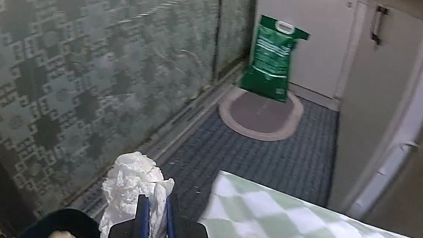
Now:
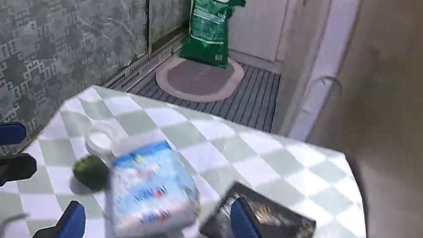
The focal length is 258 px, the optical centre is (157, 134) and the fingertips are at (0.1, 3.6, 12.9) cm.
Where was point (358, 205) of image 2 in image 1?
out of view
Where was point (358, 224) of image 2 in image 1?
out of view
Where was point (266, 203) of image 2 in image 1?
out of view
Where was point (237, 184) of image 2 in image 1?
out of view
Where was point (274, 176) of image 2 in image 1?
out of view
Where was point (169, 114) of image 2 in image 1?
[307, 216]
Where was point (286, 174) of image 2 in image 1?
out of view
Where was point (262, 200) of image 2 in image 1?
out of view
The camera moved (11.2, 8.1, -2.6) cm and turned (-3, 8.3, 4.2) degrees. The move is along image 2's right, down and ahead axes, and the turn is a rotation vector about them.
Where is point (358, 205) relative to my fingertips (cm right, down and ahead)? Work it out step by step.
Same point in image 1: out of view, so can't triangulate
Estimated depth ≈ 17.1 cm
Right of the camera ≈ 17.9 cm
Down from the camera ≈ 6.4 cm
From the fingertips = (right, down, depth) - fingertips = (17.9, 6.4, 17.1) - (0.1, 3.6, 12.9) = (17.8, 2.8, 4.2) cm
Between the fingers? no
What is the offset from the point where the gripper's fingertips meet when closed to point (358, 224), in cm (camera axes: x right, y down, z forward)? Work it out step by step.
Same point in image 1: out of view, so can't triangulate
Estimated depth ≈ 15.7 cm
Right of the camera ≈ 16.9 cm
Down from the camera ≈ 7.6 cm
From the fingertips = (right, down, depth) - fingertips = (16.9, 7.6, 15.7) - (0.1, 3.6, 12.9) = (16.8, 4.0, 2.8) cm
Between the fingers? no
